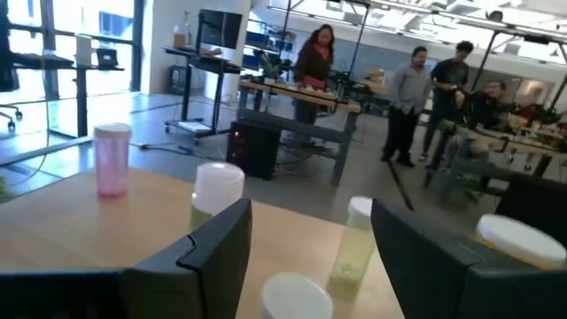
How far to the side of the end effector does the pink bottle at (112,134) lie, in centimeters? -> Left 15.3cm
Would the hand remain short of the pink bottle following a 9cm forward move along its axis? -> Yes
